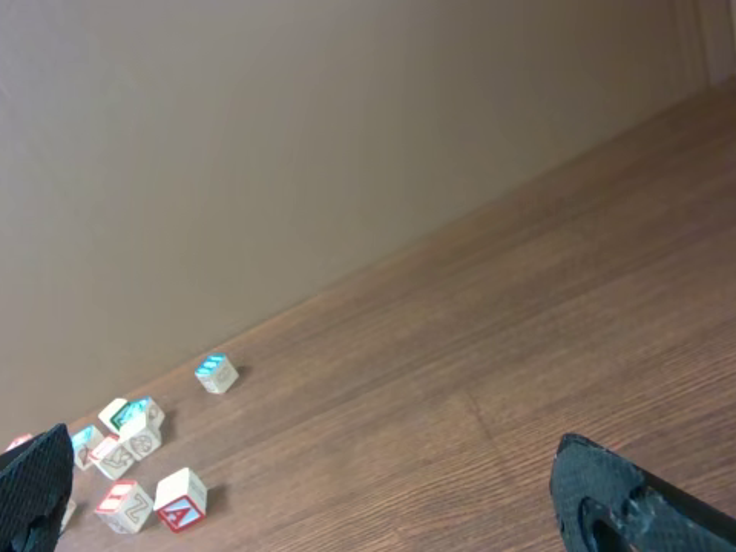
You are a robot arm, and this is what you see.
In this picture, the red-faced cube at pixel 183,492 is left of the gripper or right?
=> Left!
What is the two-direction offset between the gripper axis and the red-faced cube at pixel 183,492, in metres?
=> It's 0.100 m to the left and 0.237 m down in the gripper's frame.
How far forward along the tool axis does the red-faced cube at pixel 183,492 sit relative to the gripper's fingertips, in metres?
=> Around 0.202 m to go.
